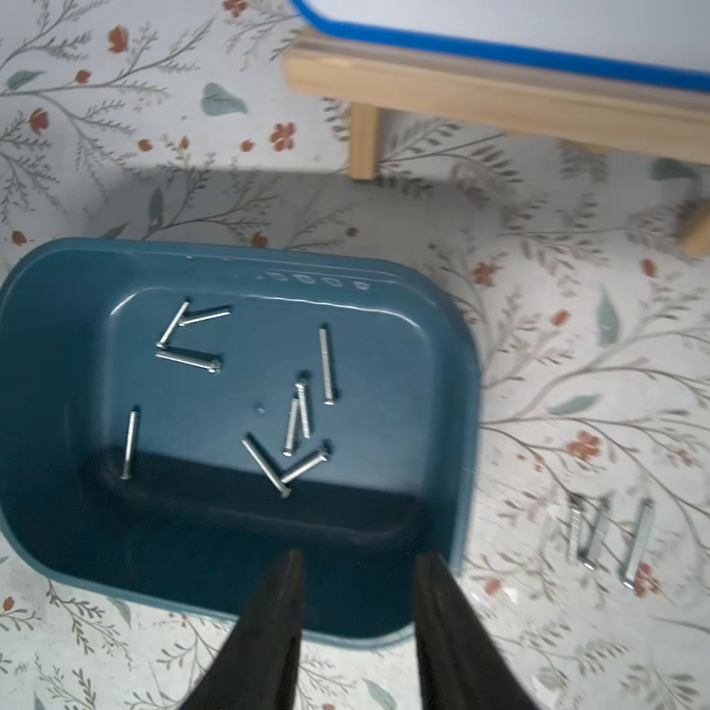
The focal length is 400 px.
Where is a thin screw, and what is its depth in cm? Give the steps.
Location: (637, 551)
Edges: (626, 586), (651, 500)
Size in pixels = sqrt((651 - 626)**2 + (586 - 500)**2) = 90 px
Physical size ~ 4.7 cm
Distance from the camera = focal length * physical size / size in pixels = 400 * 4.7 / 90 = 20.9 cm
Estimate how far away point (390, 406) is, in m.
0.239
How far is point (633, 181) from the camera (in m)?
0.216
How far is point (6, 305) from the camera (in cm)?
20.3
